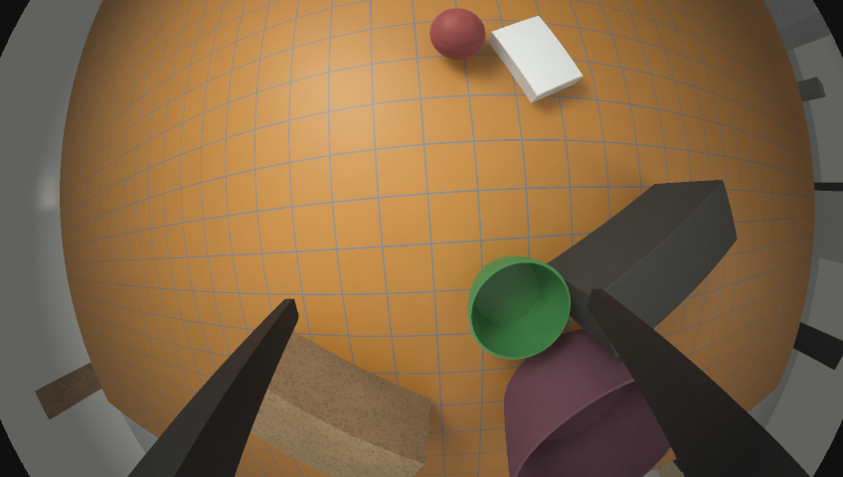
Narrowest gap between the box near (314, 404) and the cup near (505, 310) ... 8.8 centimeters
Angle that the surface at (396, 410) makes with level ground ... 90°
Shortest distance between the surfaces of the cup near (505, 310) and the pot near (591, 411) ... 2.3 centimeters
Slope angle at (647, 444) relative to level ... 86°
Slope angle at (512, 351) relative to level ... 87°
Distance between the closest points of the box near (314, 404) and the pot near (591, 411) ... 6.0 centimeters
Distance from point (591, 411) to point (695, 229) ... 21.3 centimeters
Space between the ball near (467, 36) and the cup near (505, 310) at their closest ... 14.9 centimeters
